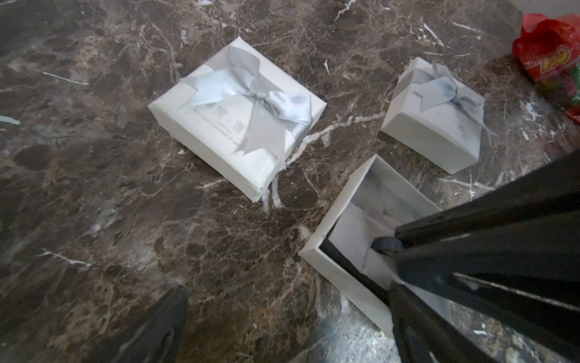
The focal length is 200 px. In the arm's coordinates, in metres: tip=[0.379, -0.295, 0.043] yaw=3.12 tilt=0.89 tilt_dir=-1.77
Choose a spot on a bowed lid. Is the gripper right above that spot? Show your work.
Bowed lid: pixel (436, 125)
Spot straight below the gripper: (276, 290)
Offset right in the image ≈ 0.122 m
Offset up in the image ≈ 0.110 m
Image right, in the arm's axes = (cos(yaw), sin(yaw)) = (cos(3.12), sin(3.12)) = (-1.000, 0.022)
Image up, in the arm's axes = (-sin(yaw), cos(yaw)) = (-0.022, -1.000)
Move = offset right · image right + offset up · image up = 0.122 · (-1.000, 0.022) + 0.110 · (-0.022, -1.000) = (-0.124, -0.107) m
Target = tip + move = (0.379, -0.295) + (-0.124, -0.107) = (0.255, -0.402) m
Length of the move = √((-0.124)² + (-0.107)²) = 0.164 m
Lined up (within 0.02 m)? 0.164 ≥ 0.02, so no
